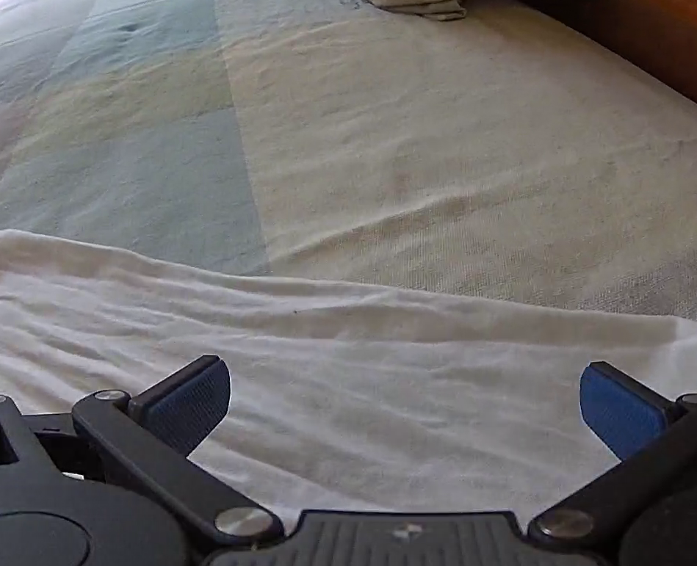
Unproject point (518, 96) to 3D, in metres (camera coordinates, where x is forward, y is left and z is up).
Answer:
(0.330, -0.110, 0.121)

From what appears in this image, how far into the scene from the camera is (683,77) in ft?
1.134

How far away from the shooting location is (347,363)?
0.194 m

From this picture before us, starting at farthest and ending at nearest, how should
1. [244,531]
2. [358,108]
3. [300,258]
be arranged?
[358,108] > [300,258] > [244,531]

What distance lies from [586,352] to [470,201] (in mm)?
99

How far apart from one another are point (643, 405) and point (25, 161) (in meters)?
0.383

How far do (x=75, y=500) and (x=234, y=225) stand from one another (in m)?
0.206

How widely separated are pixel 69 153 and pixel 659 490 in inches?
14.58

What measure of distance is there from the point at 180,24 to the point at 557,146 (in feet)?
1.359

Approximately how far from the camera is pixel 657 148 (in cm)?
27.8

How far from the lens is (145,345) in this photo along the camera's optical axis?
0.209m

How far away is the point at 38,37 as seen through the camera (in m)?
0.558

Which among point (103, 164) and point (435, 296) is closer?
point (435, 296)

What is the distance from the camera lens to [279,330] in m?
0.208

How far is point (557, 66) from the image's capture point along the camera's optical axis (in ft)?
1.200

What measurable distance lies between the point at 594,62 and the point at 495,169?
0.196 meters

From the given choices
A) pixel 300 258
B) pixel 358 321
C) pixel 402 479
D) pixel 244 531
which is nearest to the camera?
pixel 244 531

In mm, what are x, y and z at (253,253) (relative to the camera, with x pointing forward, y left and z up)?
(242, 42, 13)

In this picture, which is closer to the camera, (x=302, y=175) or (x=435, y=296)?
(x=435, y=296)

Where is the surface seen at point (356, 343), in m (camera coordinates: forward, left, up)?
(0.199, -0.003, -0.022)

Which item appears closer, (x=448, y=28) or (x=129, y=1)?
(x=448, y=28)

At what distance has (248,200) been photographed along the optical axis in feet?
0.894

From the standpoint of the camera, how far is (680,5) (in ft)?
1.044
